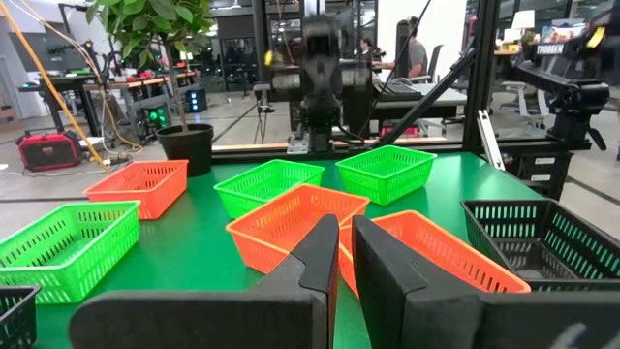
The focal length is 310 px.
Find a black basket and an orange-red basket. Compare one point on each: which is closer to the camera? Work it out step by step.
Black basket: at (556, 251), depth ≈ 37.1 cm
Orange-red basket: at (267, 232), depth ≈ 42.9 cm
Compare the depths: 37.1 < 42.9
Closer: black basket
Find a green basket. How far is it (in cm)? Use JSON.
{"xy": [61, 253], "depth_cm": 42.3}
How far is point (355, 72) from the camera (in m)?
0.569
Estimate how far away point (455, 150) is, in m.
0.779
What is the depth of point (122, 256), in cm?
42.5
